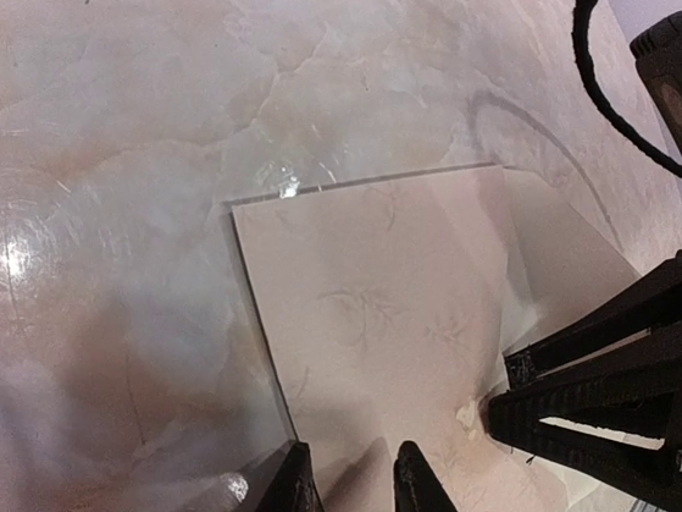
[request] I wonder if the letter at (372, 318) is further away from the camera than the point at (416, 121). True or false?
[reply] False
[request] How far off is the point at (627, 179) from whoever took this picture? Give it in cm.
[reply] Roughly 26.8 centimeters
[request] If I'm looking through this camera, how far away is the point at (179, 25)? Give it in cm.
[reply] Roughly 9.7 centimeters
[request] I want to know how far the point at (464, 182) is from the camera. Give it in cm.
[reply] Roughly 14.7 centimeters
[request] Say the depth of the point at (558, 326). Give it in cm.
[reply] Roughly 15.9 centimeters
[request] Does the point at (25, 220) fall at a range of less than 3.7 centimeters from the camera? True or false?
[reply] False
